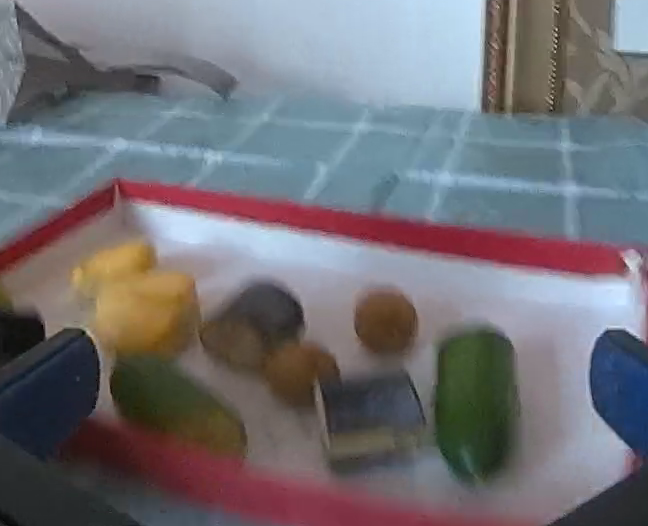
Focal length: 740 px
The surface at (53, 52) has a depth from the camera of 0.69m.
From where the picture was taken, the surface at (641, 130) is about 0.62m away.
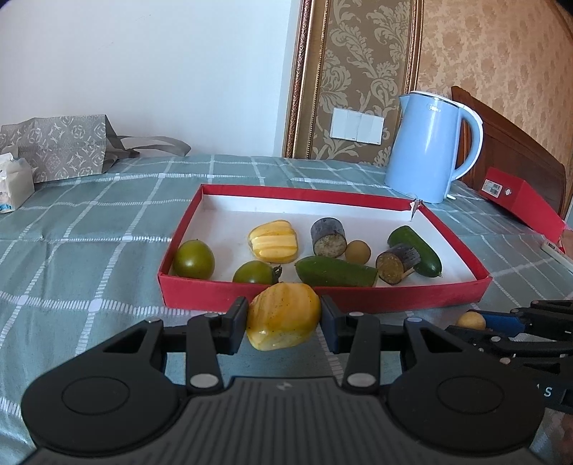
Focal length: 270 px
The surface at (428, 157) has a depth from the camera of 0.48m.
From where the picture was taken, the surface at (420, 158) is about 0.49m away.
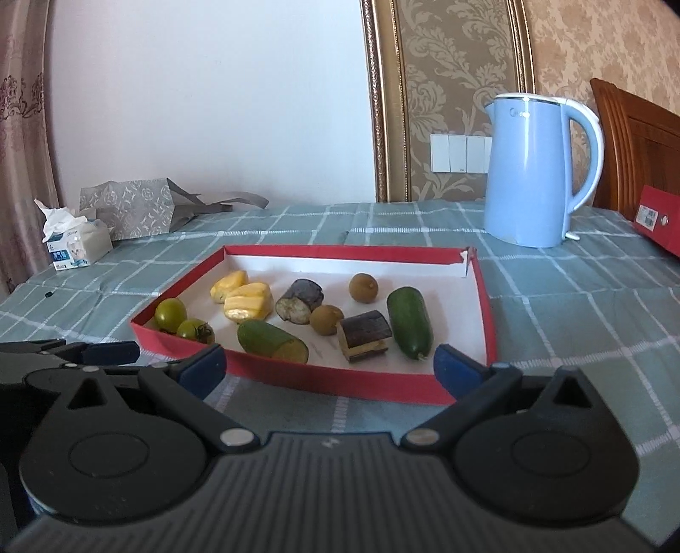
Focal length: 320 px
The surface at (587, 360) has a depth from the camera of 0.20m.
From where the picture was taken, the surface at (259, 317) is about 0.30m away.
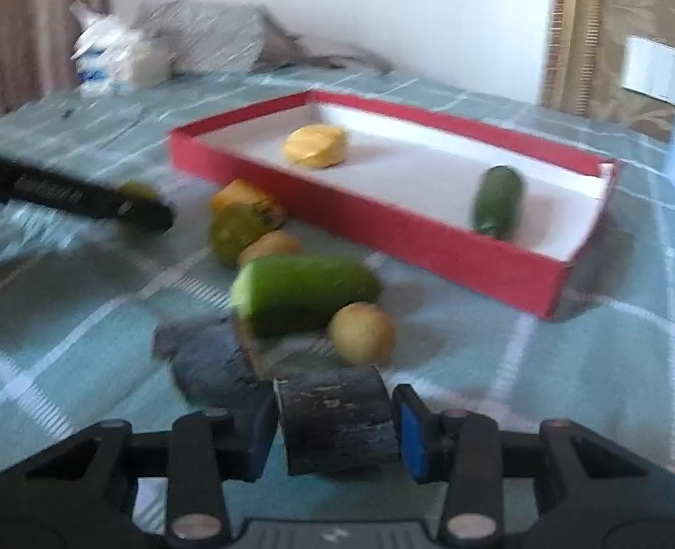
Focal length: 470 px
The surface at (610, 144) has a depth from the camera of 0.49m.
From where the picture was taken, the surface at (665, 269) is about 0.26m away.
